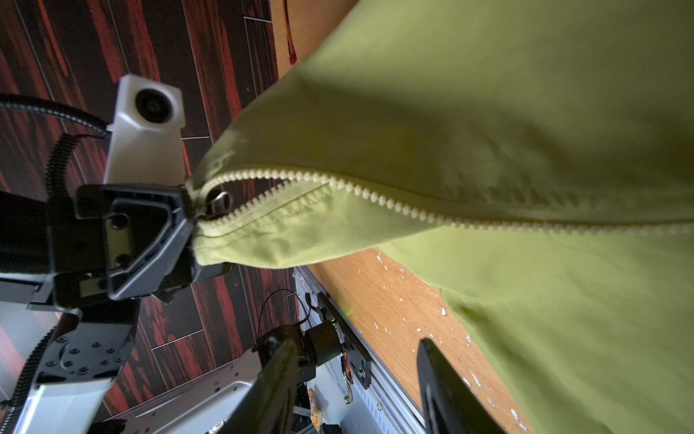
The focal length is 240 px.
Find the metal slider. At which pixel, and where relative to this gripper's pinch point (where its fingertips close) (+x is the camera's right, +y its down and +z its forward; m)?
(218, 201), offset (-0.073, -0.057, 0.038)

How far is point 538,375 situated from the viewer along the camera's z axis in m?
0.16

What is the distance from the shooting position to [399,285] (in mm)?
291

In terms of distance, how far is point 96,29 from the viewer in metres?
0.42

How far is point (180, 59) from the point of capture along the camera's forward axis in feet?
1.62

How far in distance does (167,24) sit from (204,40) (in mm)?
62

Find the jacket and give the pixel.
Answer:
[488,94]

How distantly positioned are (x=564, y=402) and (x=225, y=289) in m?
0.70

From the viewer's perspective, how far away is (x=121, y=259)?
0.14 metres

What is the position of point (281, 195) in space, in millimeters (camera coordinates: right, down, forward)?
(-36, -9, 121)

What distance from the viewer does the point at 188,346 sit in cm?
63.9

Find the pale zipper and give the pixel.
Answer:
(368, 194)

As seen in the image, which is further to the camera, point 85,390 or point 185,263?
point 85,390

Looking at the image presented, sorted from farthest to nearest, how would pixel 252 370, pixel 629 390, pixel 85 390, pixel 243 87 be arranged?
pixel 243 87 > pixel 252 370 > pixel 85 390 > pixel 629 390

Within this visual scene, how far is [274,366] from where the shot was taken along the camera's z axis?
0.07m

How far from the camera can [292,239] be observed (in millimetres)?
133

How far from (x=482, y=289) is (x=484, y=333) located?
3.7cm

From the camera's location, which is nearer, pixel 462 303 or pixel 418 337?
pixel 462 303

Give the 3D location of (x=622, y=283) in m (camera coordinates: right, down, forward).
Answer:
(0.127, 0.030, 0.114)

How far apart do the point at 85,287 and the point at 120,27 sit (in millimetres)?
535
